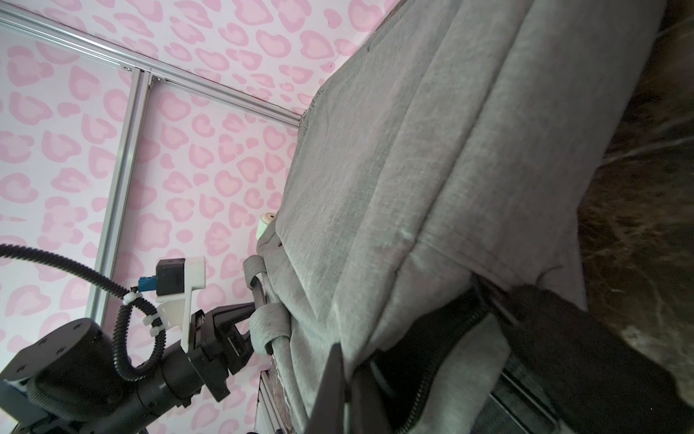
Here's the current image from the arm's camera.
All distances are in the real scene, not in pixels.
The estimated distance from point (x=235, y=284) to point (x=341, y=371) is 0.718 meters.
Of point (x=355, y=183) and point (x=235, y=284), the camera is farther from point (x=235, y=284).
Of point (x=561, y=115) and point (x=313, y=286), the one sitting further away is point (x=313, y=286).
